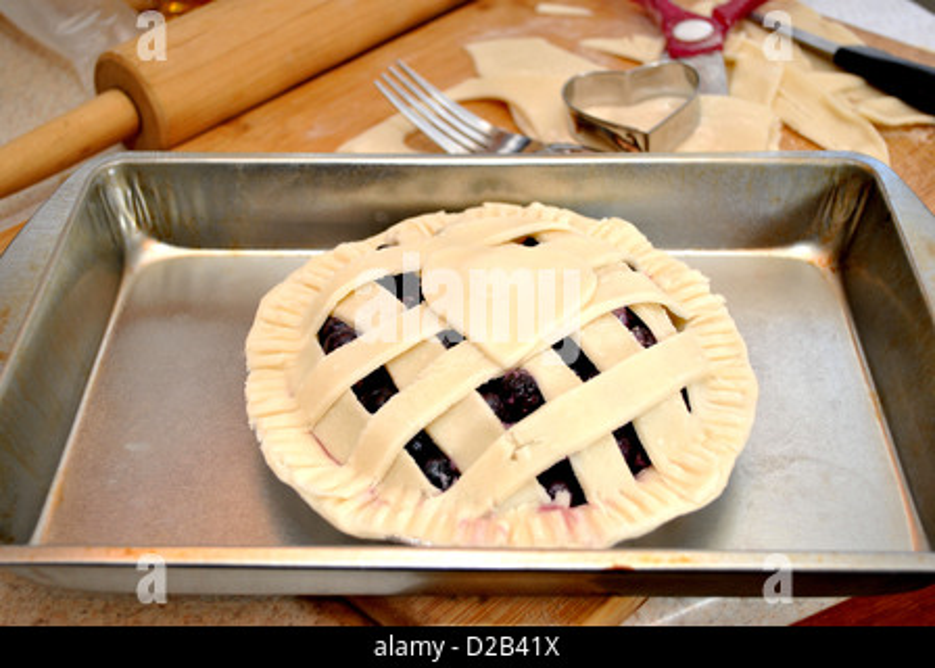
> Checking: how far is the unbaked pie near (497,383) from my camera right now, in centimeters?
47.8 cm
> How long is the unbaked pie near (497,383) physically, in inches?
7.1 in
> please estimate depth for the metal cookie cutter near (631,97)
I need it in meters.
0.636 m
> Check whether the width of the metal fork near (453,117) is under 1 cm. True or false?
False
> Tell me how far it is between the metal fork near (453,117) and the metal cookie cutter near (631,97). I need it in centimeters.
8.6 cm
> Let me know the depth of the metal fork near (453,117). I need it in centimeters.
61.9 cm
